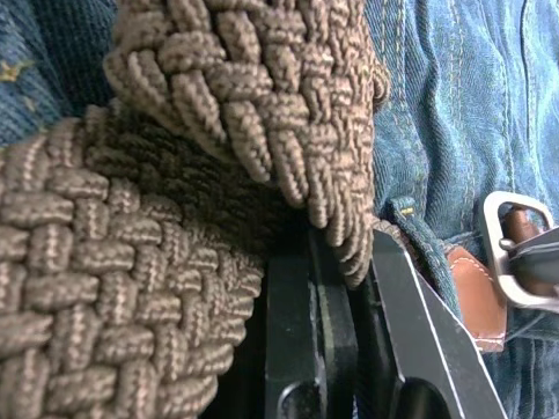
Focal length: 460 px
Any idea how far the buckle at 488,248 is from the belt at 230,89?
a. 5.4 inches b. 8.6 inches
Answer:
a
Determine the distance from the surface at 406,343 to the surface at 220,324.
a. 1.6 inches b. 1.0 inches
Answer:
b
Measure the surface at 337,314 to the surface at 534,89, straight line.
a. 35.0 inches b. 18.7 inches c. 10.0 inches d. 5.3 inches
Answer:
c
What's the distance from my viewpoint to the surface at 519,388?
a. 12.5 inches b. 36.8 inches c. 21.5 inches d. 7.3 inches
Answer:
d
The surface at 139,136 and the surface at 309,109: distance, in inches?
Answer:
0.9 inches
